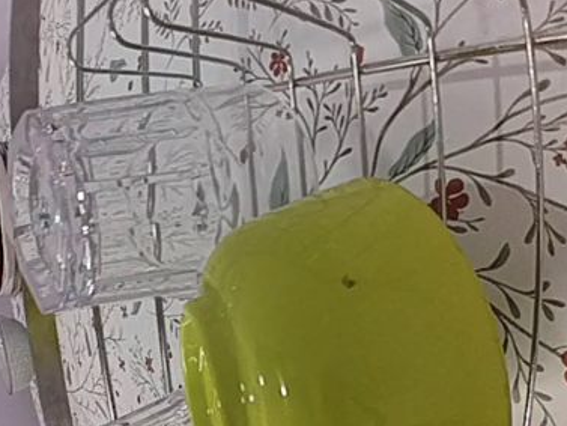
**Question:** Report the depth value at the point at (436, 56). (in cm) No need to be exact. Tell me briefly.
**Answer:** Maybe 17 cm.

**Question:** I'd like to know which is nearer the camera: the point at (405, 184) or the point at (32, 413). Tell me briefly.
**Answer:** The point at (405, 184), by the look of it.

**Question:** I want to know how far the point at (209, 316) is from the point at (379, 304). (in cm) No need to be exact. Answer in a sentence.
**Answer:** I get 4 cm.

**Question:** What distance separates the point at (223, 401) from the camera? (in cm) No need to be exact. Tell me briefly.
**Answer:** Somewhere near 10 cm.

**Question:** From where this photo was taken, how far away is the point at (337, 396)? (in cm) No need to be exact. Answer in a sentence.
**Answer:** I'd estimate 9 cm.

**Question:** Say the depth of the point at (209, 316). (in cm) No need to be exact. Tell me briefly.
**Answer:** 11 cm from the camera.

